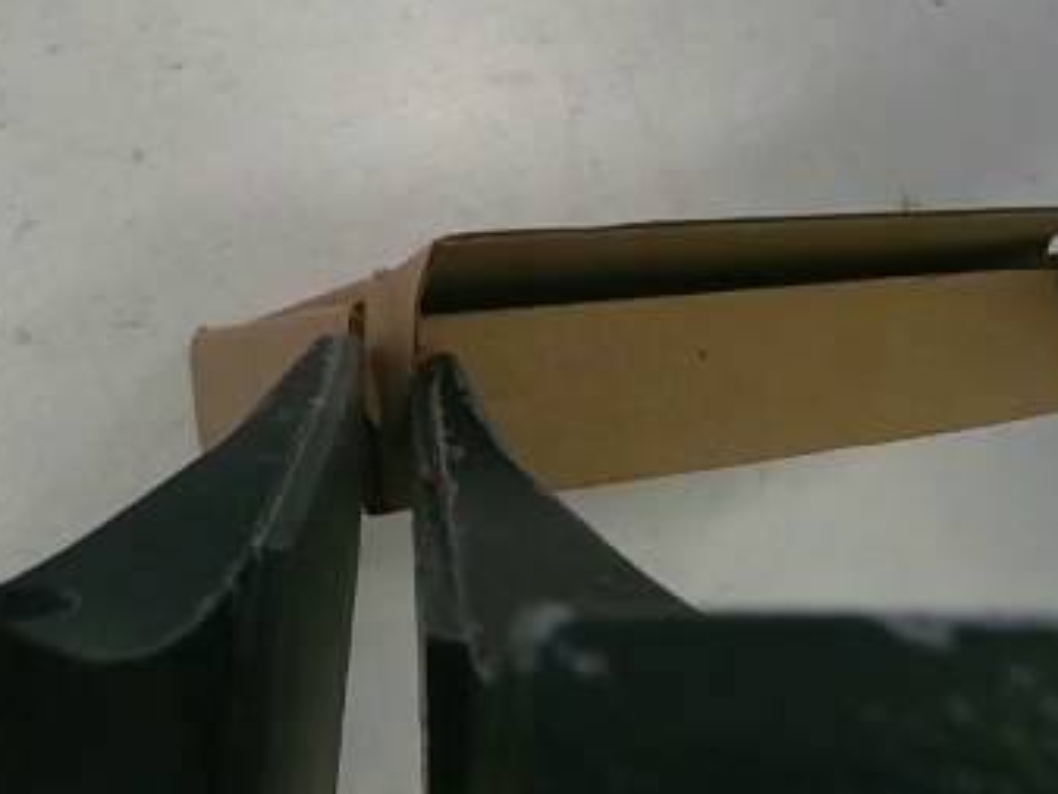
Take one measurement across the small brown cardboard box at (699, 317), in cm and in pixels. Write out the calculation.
Physical span ~ 3.3 cm
Opposite edges: (688, 223), (717, 467)
Apparent span = sqrt((717 - 688)**2 + (467 - 223)**2) = 246 px
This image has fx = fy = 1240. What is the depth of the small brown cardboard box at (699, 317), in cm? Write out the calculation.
Distance from the camera = focal length * physical span / apparent span = 1240 * 3.3 / 246 = 16.6 cm
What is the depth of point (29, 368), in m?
0.212
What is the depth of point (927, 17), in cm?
32.0
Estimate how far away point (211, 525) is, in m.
0.090
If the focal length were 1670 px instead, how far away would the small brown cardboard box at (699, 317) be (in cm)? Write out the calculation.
Distance from the camera = focal length * physical span / apparent span = 1670 * 3.3 / 246 = 22.4 cm
